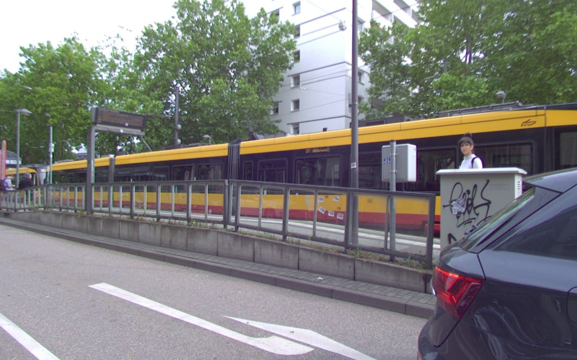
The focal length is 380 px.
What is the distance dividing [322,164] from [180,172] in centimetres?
1010

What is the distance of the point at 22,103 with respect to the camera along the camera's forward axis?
42.4 metres

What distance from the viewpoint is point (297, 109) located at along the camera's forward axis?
44.5 m

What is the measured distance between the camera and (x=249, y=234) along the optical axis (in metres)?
6.79

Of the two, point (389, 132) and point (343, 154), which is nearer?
point (389, 132)

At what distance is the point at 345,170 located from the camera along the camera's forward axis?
1227cm

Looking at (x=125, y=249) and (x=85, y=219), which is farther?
(x=85, y=219)

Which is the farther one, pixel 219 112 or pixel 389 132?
pixel 219 112

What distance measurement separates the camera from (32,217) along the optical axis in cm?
1416

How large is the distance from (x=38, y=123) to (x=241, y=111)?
26.0m

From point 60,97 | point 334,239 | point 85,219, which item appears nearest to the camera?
point 334,239

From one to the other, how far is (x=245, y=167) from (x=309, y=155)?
3.12m

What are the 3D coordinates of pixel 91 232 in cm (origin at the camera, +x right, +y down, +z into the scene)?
(-570, 148, 1086)

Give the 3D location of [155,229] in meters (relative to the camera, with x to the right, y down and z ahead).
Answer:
(-3.02, 1.09, 8.55)

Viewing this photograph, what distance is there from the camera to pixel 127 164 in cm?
2164

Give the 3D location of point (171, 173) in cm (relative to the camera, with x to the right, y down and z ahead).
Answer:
(-716, -40, 2301)

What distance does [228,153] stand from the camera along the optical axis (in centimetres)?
1602

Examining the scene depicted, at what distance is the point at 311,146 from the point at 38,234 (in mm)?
9425

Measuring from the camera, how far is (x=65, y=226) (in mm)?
12088

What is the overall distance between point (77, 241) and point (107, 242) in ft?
4.47

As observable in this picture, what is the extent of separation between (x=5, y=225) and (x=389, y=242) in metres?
15.6

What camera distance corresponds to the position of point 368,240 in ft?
21.2

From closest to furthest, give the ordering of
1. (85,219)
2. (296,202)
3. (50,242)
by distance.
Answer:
(50,242) < (85,219) < (296,202)
